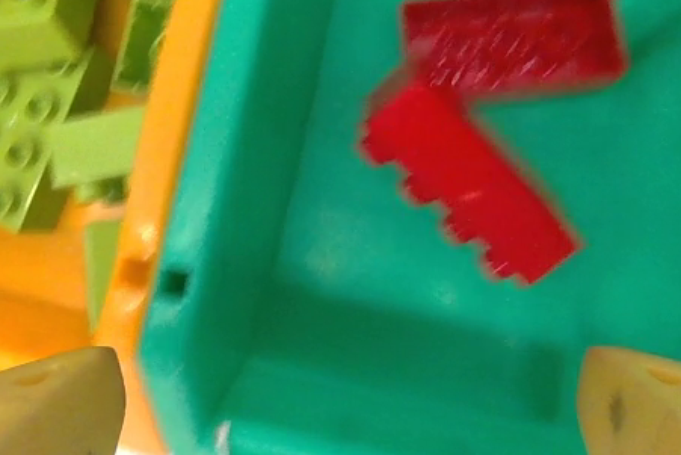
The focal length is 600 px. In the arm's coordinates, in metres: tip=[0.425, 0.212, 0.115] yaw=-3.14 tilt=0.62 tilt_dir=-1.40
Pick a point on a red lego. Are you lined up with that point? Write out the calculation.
Red lego: at (547, 37)
Going straight down, the gripper lands at: (384, 311)
Offset right in the picture ≈ 0.050 m
Offset up in the picture ≈ 0.081 m
Picture right, in the arm's axes = (cos(yaw), sin(yaw)) = (cos(-3.14), sin(-3.14)) = (-1.000, -0.002)
Picture up, in the arm's axes = (-sin(yaw), cos(yaw)) = (0.002, -1.000)
Move = offset right · picture right + offset up · picture up = 0.050 · (-1.000, -0.002) + 0.081 · (0.002, -1.000) = (-0.050, -0.081) m
Goal = tip + move = (0.425, 0.212) + (-0.050, -0.081) = (0.375, 0.131) m
Length of the move = √((-0.050)² + (-0.081)²) = 0.095 m
Lined up (within 0.02 m)? 0.095 ≥ 0.02, so no
